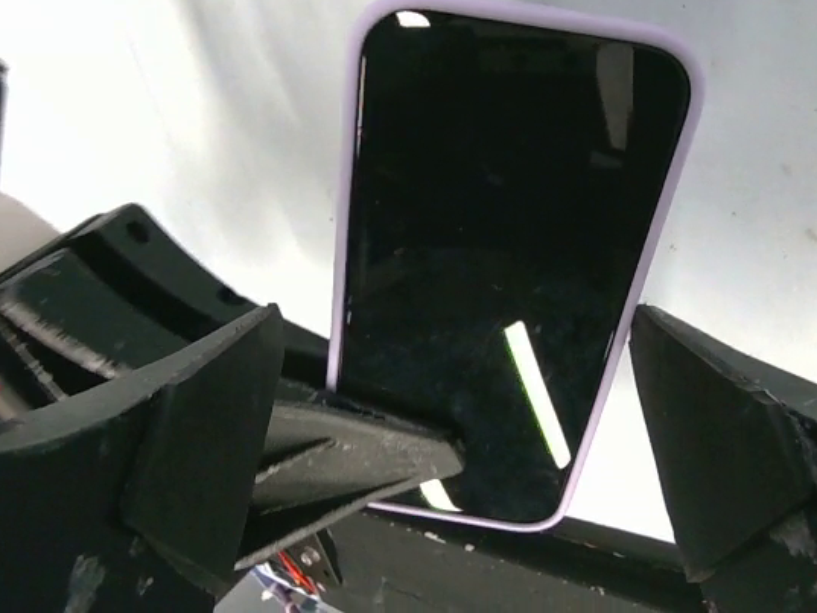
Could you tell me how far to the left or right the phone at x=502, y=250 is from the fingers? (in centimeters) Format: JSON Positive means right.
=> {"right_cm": 1.1}
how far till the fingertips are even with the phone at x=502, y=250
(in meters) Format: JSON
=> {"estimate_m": 0.008}
